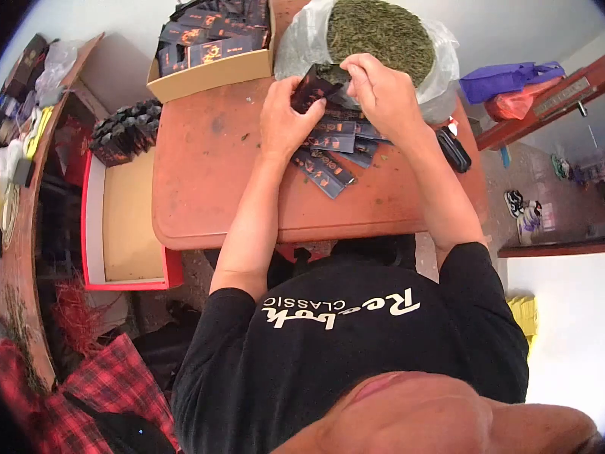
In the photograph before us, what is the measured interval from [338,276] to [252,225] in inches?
5.86

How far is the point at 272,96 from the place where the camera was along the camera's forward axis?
32.0cm

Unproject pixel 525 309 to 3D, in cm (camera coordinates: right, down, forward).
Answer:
(140.9, 53.7, 88.7)

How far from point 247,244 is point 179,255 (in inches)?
11.60

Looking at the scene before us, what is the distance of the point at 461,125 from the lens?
0.449m

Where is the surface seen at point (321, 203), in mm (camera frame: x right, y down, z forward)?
(33, -41, 408)

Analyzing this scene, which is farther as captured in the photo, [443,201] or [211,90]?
[211,90]

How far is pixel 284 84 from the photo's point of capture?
12.18 inches

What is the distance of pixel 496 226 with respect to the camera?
1330 mm

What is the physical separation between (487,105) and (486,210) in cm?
46.5

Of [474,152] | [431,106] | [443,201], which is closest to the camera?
[443,201]

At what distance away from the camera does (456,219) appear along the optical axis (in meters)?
0.274

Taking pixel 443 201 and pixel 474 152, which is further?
pixel 474 152

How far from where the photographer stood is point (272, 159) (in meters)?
0.337

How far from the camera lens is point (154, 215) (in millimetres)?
409

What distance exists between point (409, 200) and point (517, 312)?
1.366 m

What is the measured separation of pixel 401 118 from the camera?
225 millimetres

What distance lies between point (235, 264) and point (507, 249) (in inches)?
78.07

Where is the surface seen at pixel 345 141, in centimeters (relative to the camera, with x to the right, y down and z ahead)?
(7.4, -14.9, 38.2)

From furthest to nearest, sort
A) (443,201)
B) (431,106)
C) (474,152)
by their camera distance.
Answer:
(474,152) > (431,106) > (443,201)

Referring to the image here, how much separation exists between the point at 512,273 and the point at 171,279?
1.961 metres

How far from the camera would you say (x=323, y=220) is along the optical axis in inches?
16.30
